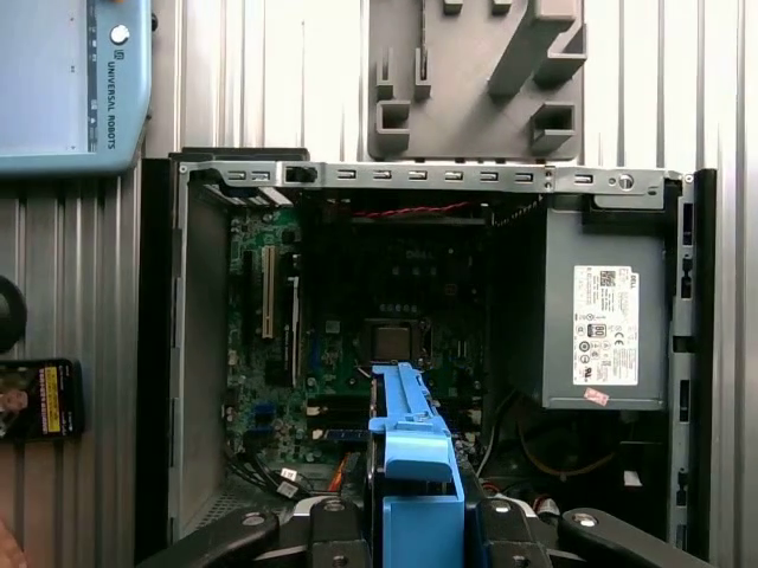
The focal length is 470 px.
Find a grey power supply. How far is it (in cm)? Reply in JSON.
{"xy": [598, 309], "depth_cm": 30.2}
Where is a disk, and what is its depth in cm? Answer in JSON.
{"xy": [410, 432], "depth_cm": 13.5}
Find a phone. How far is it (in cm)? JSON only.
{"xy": [42, 399], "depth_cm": 45.0}
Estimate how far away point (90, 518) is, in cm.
46.3
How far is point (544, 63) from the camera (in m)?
0.423
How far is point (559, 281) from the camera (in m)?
0.303
